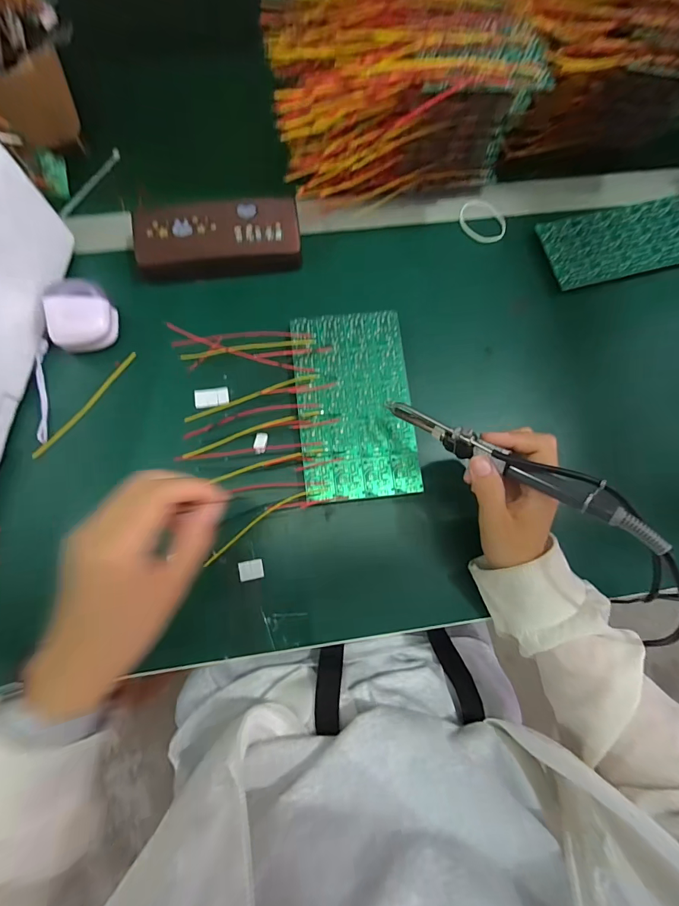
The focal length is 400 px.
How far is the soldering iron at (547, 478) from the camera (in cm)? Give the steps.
Opposite edges: (388, 406), (670, 544)
True span across the line of sight ≈ 21.9 cm
Span in pixels = sqrt((670 - 388)^2 + (544 - 406)^2) = 314 px
Depth = focal length * true span / span in pixels = 400 * 21.9 / 314 = 27.9 cm
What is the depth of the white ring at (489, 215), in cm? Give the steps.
Opposite edges: (458, 221), (506, 221)
True span across the line of sight ≈ 5.1 cm
Span in pixels = 506 - 458 = 48 px
Depth = focal length * true span / span in pixels = 400 * 5.1 / 48 = 42.5 cm
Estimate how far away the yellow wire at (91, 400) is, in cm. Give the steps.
Opposite edges: (136, 354), (34, 459)
True span across the line of sight ≈ 13.3 cm
Span in pixels = sqrt((136 - 34)^2 + (459 - 354)^2) = 146 px
Depth = focal length * true span / span in pixels = 400 * 13.3 / 146 = 36.4 cm
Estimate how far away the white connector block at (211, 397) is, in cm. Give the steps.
Opposite edges: (194, 400), (229, 396)
True span across the line of sight ≈ 3.3 cm
Span in pixels = sqrt((229 - 194)^2 + (400 - 396)^2) = 35 px
Depth = focal length * true span / span in pixels = 400 * 3.3 / 35 = 37.7 cm
